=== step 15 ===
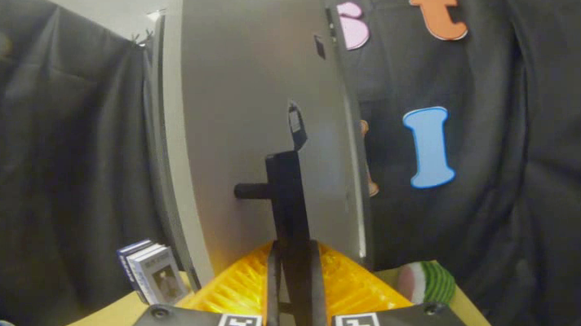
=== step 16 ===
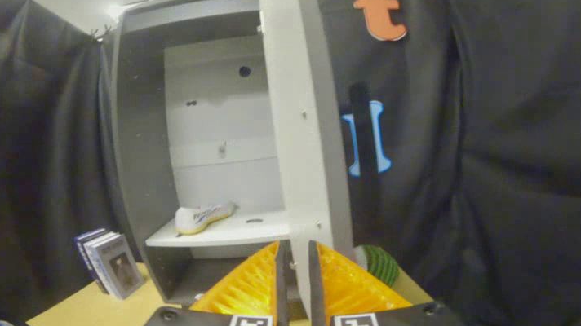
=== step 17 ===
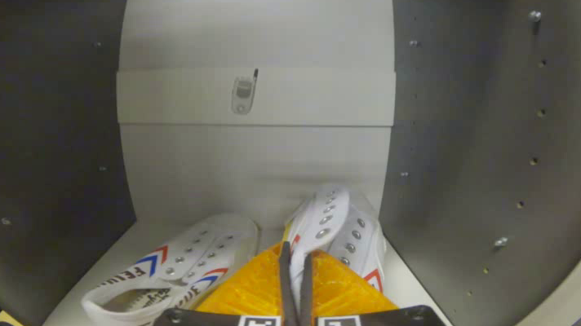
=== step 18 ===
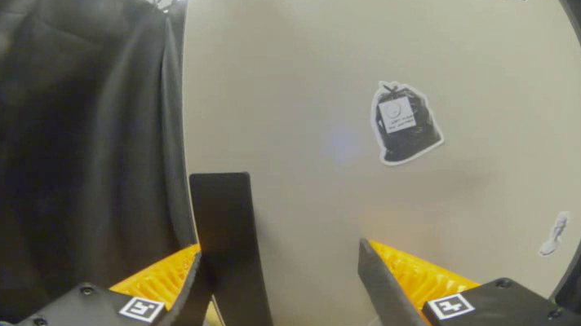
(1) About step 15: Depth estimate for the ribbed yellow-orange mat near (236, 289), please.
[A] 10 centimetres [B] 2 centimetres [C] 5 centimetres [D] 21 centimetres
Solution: [A] 10 centimetres
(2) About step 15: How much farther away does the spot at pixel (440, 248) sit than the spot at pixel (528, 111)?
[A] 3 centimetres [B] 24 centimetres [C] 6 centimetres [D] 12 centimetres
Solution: [B] 24 centimetres
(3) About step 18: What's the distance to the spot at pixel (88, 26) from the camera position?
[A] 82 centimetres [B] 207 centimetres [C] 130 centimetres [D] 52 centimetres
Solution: [D] 52 centimetres
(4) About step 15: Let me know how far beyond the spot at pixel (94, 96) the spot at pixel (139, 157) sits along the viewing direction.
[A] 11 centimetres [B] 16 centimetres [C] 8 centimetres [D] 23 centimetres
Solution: [D] 23 centimetres
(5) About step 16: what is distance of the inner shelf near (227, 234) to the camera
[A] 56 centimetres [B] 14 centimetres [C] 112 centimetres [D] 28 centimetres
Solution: [A] 56 centimetres
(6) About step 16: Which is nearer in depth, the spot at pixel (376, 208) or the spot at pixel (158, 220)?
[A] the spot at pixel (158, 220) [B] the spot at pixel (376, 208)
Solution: [A] the spot at pixel (158, 220)
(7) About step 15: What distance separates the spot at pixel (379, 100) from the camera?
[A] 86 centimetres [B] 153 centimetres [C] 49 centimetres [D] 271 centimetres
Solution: [A] 86 centimetres
